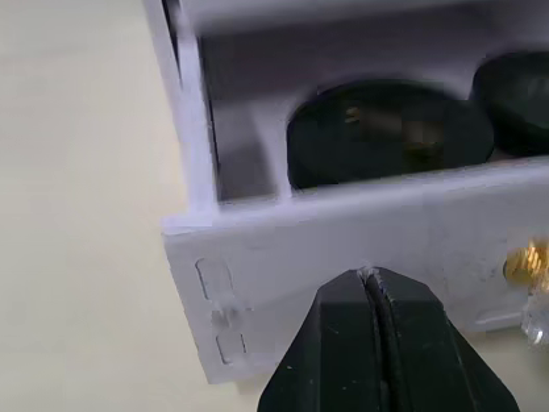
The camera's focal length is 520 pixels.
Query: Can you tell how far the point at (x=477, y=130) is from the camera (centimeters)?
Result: ~12.2 centimeters
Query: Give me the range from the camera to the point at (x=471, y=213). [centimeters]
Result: ~9.1 centimeters
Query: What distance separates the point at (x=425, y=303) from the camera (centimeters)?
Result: ~7.6 centimeters
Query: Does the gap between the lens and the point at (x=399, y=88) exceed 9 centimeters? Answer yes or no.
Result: Yes
